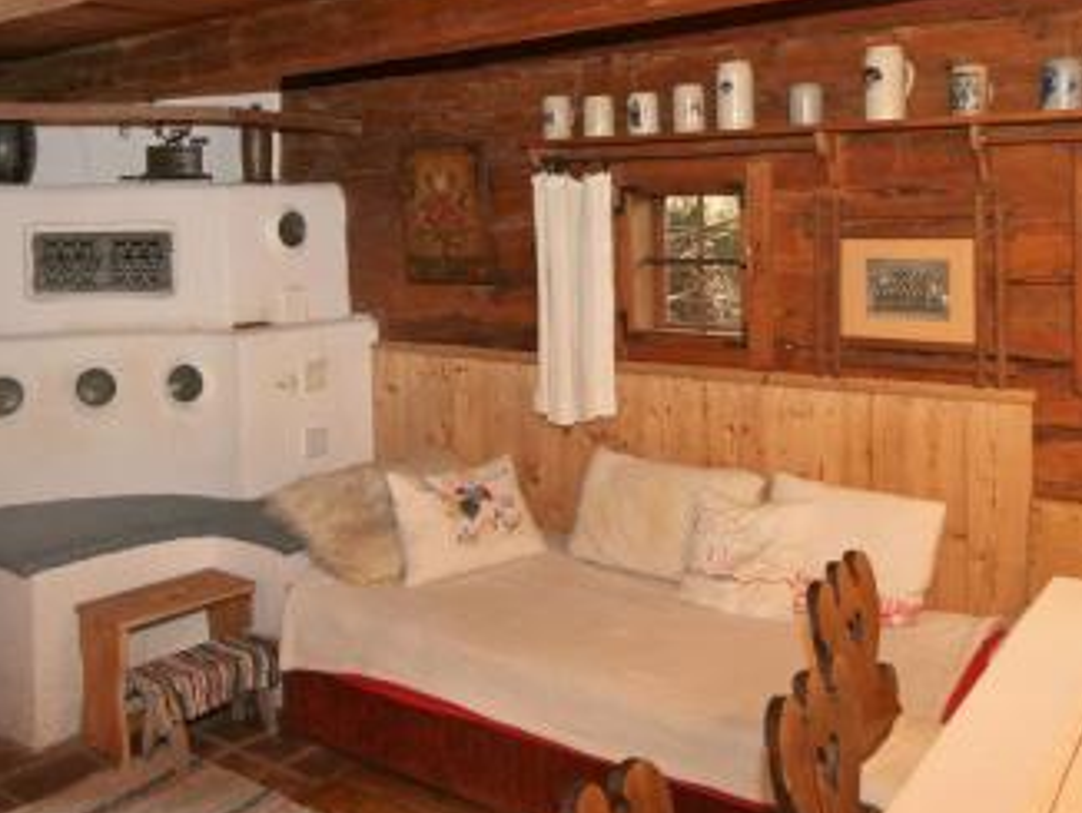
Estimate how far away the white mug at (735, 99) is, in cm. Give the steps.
Edges: (736, 58), (735, 130)
Actual span ≈ 23.9 cm
Span in pixels = √((736 - 735)² + (130 - 58)²) = 72 px
Focal length ≈ 1140 px
Depth = focal length · actual span / span in pixels = 1140 · 23.9 / 72 = 378.4 cm
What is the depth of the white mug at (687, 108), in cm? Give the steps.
Edges: (689, 82), (689, 133)
Actual span ≈ 17.5 cm
Span in pixels = 133 - 82 = 51 px
Depth = focal length · actual span / span in pixels = 1140 · 17.5 / 51 = 391.2 cm
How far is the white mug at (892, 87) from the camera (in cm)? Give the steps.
Edges: (888, 43), (888, 121)
Actual span ≈ 23.7 cm
Span in pixels = 121 - 43 = 78 px
Depth = focal length · actual span / span in pixels = 1140 · 23.7 / 78 = 346.4 cm
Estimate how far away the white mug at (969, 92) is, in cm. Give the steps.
Edges: (969, 62), (969, 116)
Actual span ≈ 16.2 cm
Span in pixels = 116 - 62 = 54 px
Depth = focal length · actual span / span in pixels = 1140 · 16.2 / 54 = 342.0 cm
